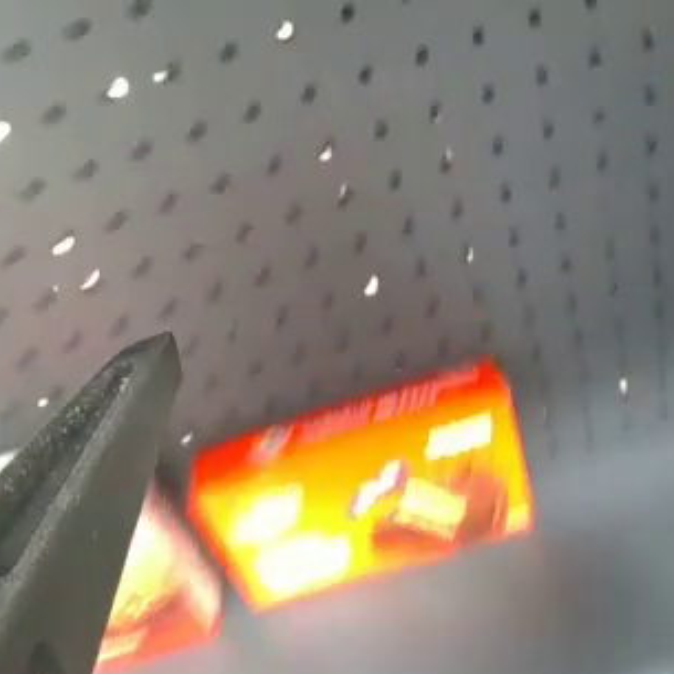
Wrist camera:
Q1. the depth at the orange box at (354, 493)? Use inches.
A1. Estimated at 15.7 in.

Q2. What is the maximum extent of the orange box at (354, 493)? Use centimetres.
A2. Maybe 17.7 cm.

